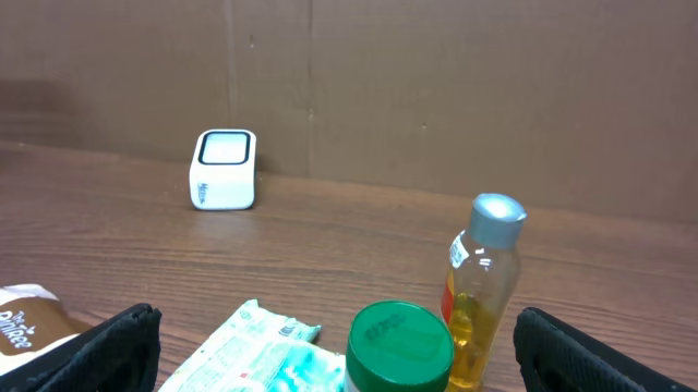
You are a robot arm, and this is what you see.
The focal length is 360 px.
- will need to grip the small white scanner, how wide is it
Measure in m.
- 0.089 m
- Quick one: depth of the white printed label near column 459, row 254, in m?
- 0.229 m
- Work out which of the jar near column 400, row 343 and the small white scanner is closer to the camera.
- The jar
